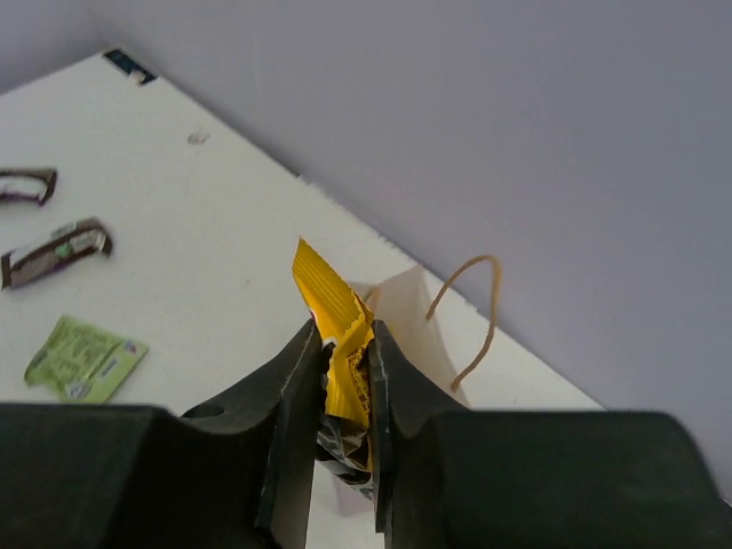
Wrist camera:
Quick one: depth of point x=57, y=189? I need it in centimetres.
Depth: 59.7 cm.
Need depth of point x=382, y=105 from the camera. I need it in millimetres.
Looks like 478 mm.
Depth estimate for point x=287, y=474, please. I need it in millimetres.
I'd estimate 73 mm.
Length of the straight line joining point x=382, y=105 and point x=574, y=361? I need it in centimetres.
Somewhere around 36.6 cm.
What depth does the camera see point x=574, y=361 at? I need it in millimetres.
524 mm from the camera.
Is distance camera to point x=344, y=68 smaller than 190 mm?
Nope.
